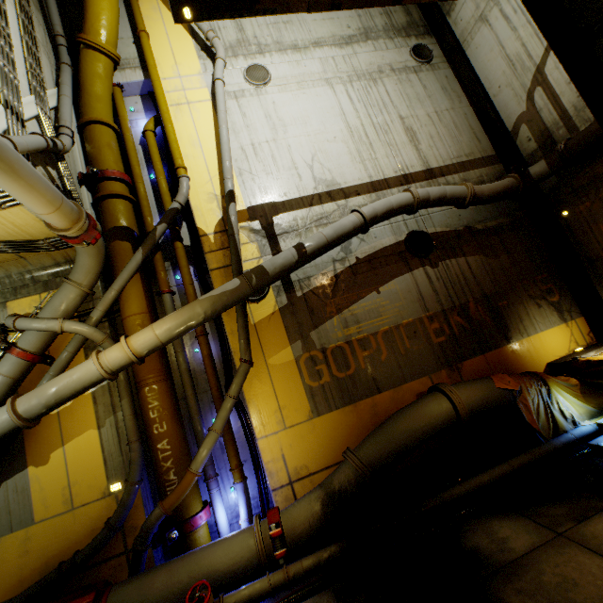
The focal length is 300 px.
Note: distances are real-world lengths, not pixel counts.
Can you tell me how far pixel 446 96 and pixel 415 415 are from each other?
396 inches

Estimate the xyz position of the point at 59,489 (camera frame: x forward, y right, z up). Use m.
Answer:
(5.85, -4.69, -3.65)

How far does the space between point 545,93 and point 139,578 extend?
1382cm

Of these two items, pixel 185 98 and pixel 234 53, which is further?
pixel 234 53

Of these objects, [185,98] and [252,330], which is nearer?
[252,330]

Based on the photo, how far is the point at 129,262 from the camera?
6738 mm

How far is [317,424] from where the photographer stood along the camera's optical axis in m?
6.77

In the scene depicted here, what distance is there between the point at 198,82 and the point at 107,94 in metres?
2.42

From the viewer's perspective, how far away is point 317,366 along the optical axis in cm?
711

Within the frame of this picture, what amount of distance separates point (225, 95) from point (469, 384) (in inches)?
389

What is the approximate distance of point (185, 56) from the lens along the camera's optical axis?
29.1 feet

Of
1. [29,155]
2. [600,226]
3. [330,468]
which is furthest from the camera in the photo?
[600,226]

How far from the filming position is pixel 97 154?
7426 millimetres

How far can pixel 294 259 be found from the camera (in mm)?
6402

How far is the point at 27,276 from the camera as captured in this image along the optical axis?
671cm

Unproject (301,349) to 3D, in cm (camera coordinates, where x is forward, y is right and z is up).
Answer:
(715, -1, -113)

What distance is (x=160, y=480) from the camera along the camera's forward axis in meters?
5.93

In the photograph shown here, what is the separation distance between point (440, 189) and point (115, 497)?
9.75 meters

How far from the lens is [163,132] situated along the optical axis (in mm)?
8547

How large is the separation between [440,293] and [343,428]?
4.29m

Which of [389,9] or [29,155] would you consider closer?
[29,155]

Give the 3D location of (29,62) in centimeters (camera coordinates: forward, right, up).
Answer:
(614, -553, 486)

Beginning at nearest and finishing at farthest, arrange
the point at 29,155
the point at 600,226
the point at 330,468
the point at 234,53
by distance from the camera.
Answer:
the point at 29,155
the point at 330,468
the point at 600,226
the point at 234,53
